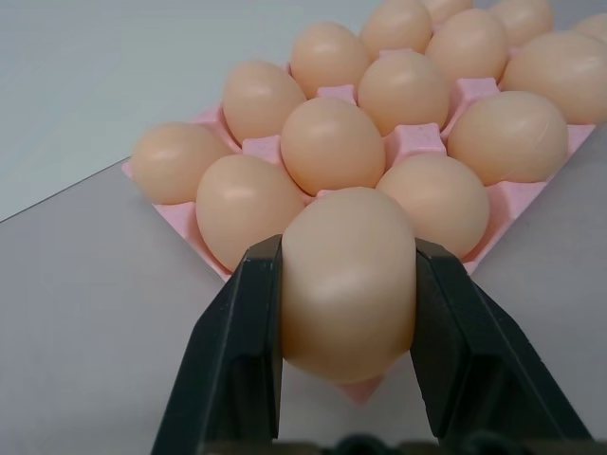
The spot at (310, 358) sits 8 cm from the camera.
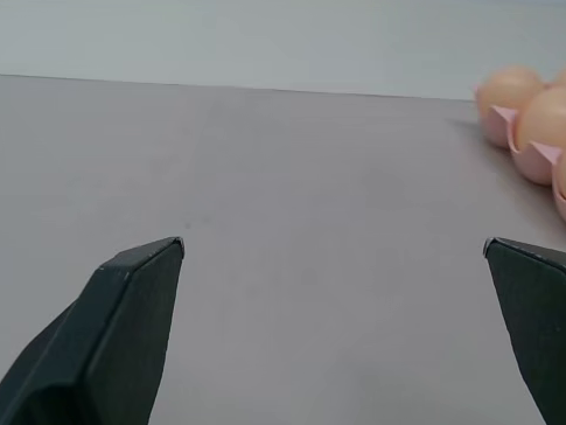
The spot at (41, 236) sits 20 cm from the camera.
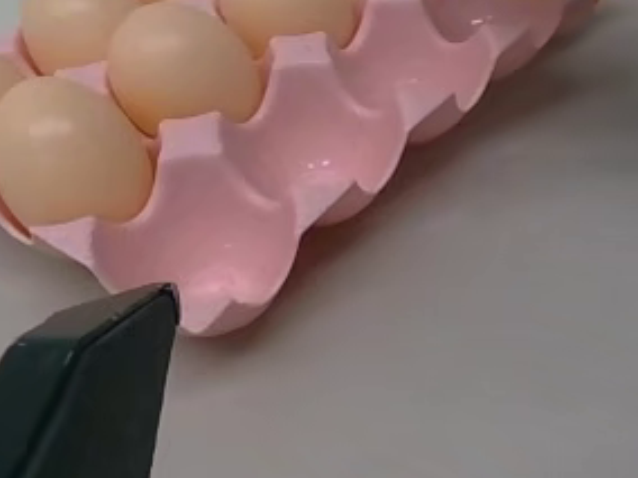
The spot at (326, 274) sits 25 cm from the camera.
